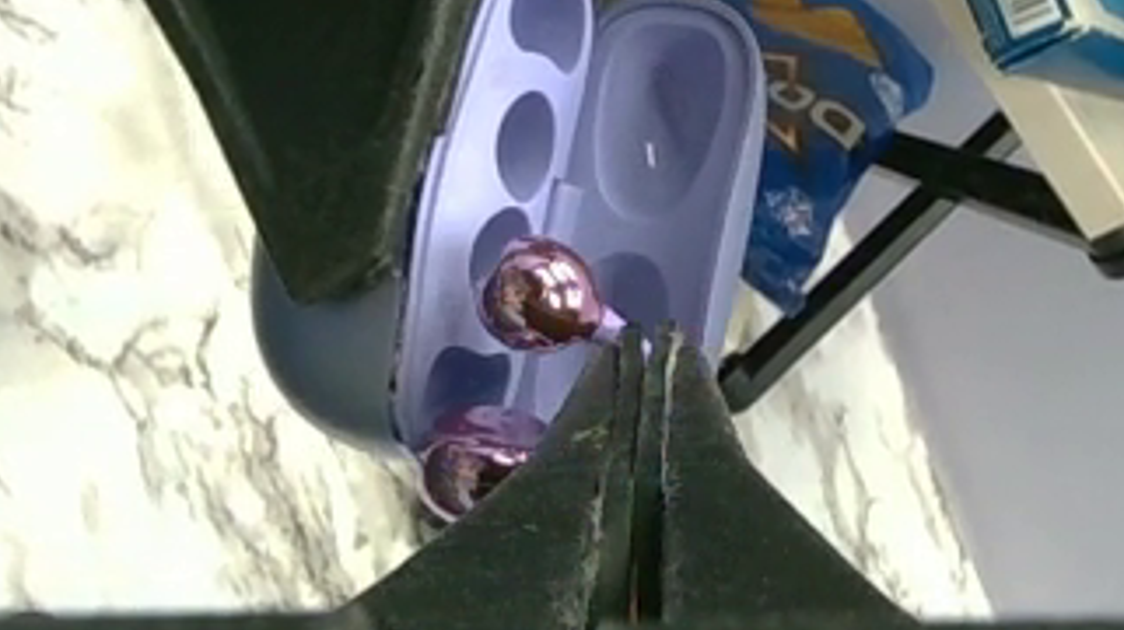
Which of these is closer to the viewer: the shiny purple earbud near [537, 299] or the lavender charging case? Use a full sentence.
Measured from the camera, the closer of the shiny purple earbud near [537, 299] and the lavender charging case is the shiny purple earbud.
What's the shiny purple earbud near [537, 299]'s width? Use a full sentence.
The shiny purple earbud near [537, 299] is approximately 1.3 cm in width.
